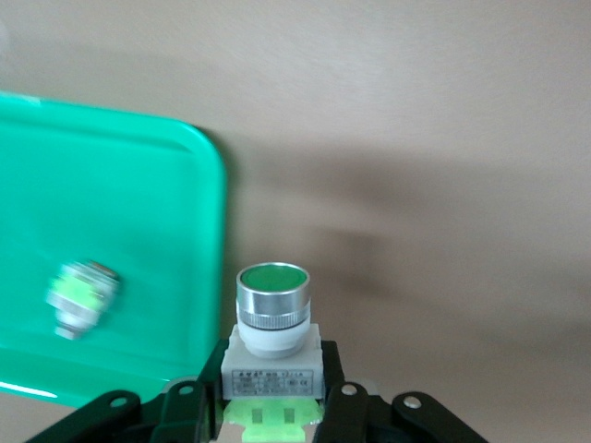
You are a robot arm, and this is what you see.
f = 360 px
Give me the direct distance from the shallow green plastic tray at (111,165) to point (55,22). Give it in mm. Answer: ~103 mm
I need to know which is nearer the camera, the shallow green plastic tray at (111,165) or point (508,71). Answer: point (508,71)
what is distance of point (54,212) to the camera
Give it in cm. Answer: ~30.0 cm
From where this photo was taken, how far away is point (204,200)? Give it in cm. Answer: ~26.3 cm
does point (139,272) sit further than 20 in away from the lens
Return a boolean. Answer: false
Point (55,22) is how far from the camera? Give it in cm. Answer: ~25.0 cm
